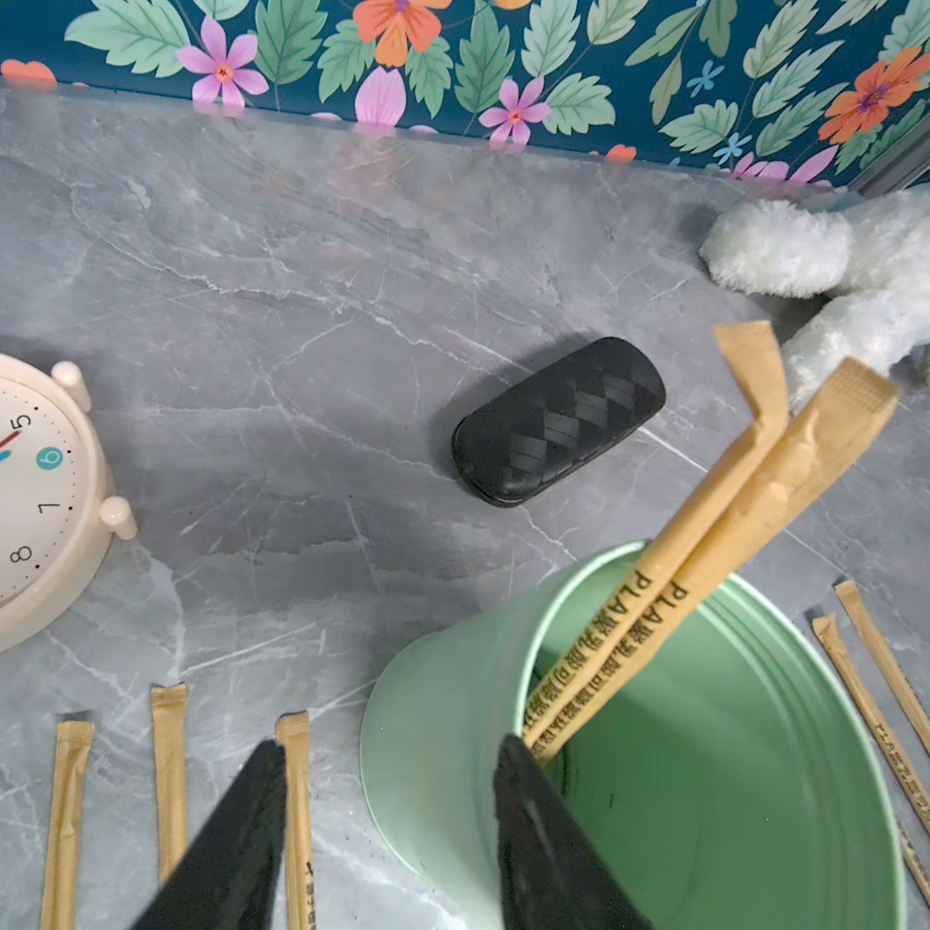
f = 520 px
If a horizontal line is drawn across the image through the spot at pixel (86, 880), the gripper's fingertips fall above it.
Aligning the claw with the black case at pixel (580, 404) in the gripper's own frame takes 0.109 metres right and 0.022 metres down.
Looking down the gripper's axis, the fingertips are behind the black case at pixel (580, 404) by 0.231 metres.
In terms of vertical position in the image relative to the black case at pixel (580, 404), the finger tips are further down.
